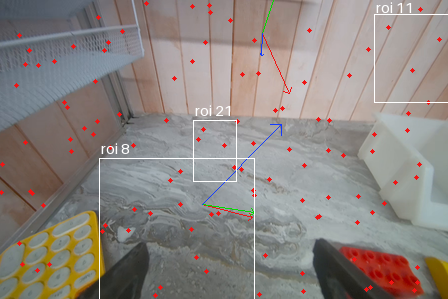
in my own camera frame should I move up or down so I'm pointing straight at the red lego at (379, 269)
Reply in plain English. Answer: In the wrist camera image, pointing straight at the red lego at (379, 269) requires the gripper to move down.
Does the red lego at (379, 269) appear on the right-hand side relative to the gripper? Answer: yes
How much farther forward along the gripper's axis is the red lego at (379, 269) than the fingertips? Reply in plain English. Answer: The forward distance from the fingertips along the tool axis to the red lego at (379, 269) is 3.9 centimeters.
